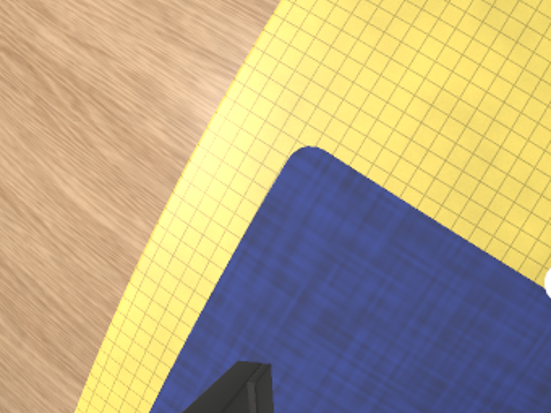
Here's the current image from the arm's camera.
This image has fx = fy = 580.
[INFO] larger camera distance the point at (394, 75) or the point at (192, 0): the point at (192, 0)
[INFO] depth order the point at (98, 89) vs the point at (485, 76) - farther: the point at (98, 89)
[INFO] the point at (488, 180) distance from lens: 0.252 m
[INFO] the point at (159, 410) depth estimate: 0.311 m
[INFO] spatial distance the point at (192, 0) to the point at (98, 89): 0.244 m
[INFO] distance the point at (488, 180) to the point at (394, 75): 0.066 m
